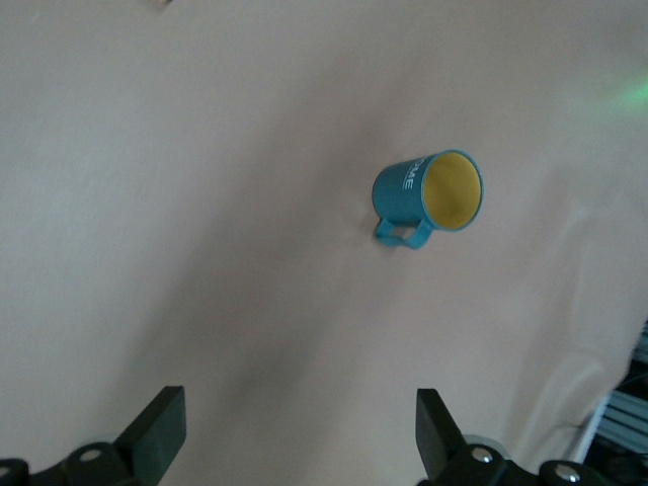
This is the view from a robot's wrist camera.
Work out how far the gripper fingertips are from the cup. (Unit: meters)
0.256 m
